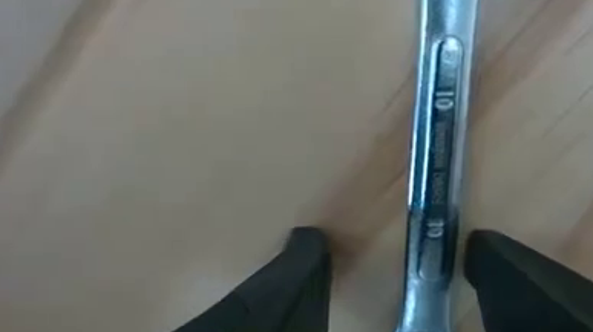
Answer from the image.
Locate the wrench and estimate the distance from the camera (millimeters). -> (431, 147), 90mm
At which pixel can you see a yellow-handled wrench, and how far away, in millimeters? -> no yellow-handled wrench in view
